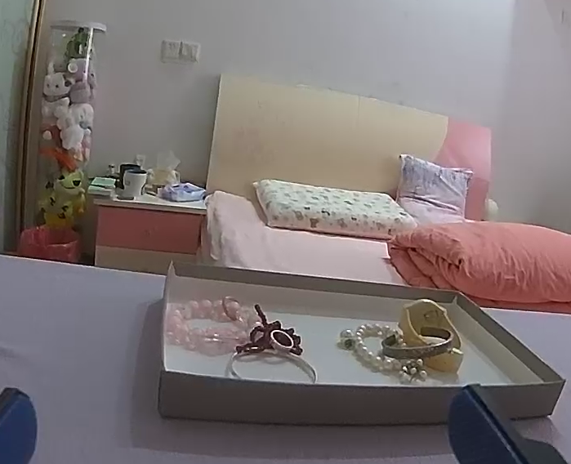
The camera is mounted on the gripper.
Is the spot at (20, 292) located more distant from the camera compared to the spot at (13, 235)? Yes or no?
no

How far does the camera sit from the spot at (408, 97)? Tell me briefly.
The camera is separated from the spot at (408, 97) by 246 centimetres.

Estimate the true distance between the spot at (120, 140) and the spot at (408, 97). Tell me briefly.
The spot at (408, 97) lies at a distance from the spot at (120, 140) of about 144 centimetres.

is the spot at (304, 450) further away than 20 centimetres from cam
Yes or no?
yes

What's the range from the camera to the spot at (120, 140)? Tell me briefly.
The estimated depth of the spot at (120, 140) from the camera is 221 centimetres.

